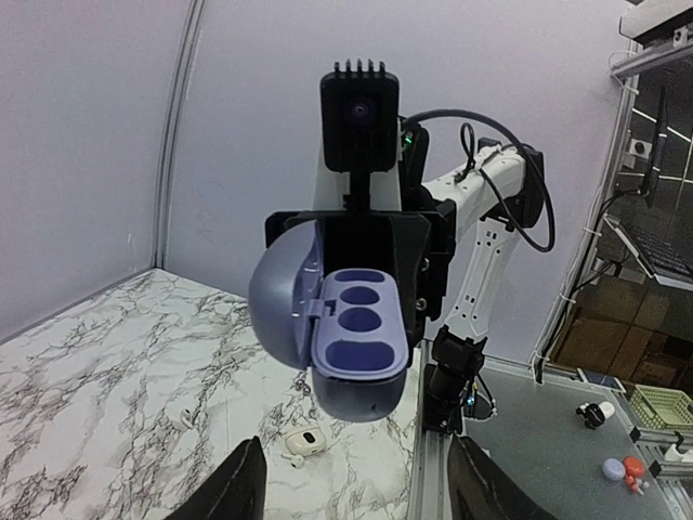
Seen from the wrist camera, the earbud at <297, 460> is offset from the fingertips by 7.4 cm left.
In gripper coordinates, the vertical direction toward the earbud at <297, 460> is down.
